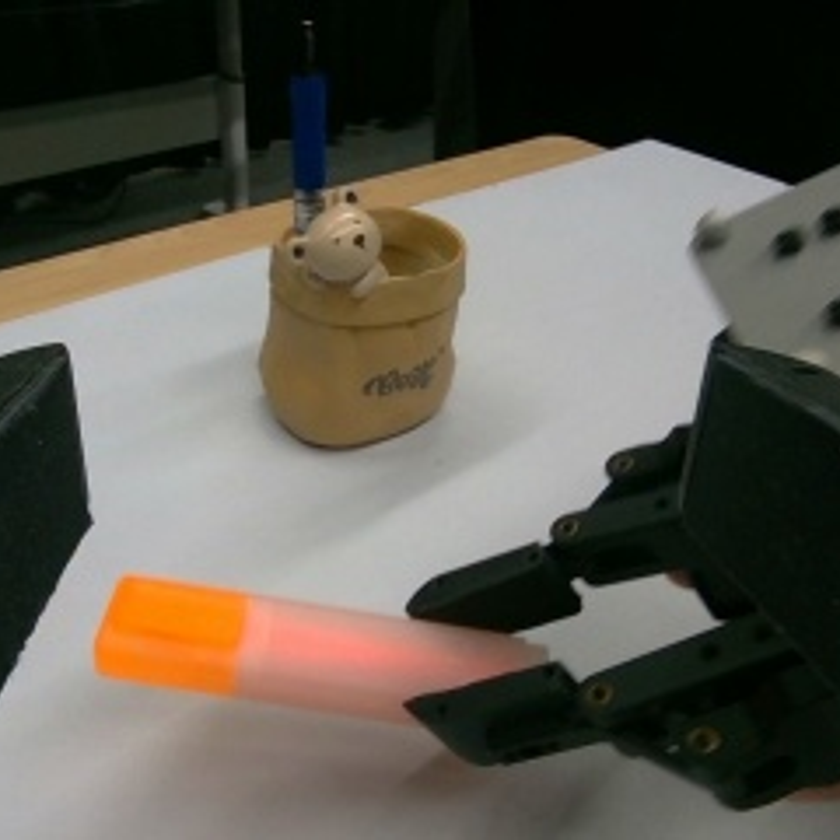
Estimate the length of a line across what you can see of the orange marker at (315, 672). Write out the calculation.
True size ≈ 2.4 cm
Edges: (310, 708), (326, 608)
Apparent size = √((326 − 310)² + (708 − 608)²) = 101 px
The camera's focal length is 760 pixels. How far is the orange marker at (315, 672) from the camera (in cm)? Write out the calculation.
Depth = focal length × true size / apparent size = 760 × 2.4 / 101 = 18.1 cm
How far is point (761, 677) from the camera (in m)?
0.14
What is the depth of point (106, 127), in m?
1.73
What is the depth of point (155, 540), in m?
0.28
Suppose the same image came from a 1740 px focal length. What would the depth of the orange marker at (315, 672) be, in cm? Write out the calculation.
Depth = focal length × true size / apparent size = 1740 × 2.4 / 101 = 41.3 cm
